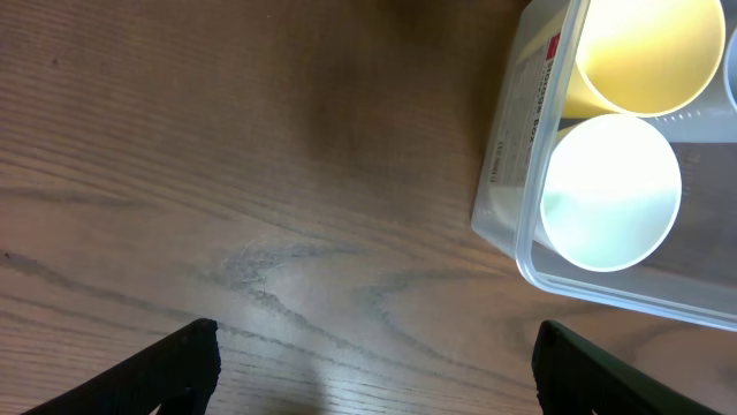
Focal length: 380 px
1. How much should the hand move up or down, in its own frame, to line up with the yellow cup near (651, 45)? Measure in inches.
up by 2.5 in
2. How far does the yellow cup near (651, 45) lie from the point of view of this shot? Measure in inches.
7.9 in
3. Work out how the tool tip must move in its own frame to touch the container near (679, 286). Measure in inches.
right by 9.6 in, down by 4.4 in, forward by 6.6 in
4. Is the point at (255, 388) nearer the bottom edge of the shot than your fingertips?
yes
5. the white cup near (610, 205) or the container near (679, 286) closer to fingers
the white cup
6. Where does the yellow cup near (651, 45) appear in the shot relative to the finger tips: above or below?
above
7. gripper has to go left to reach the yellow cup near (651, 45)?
no
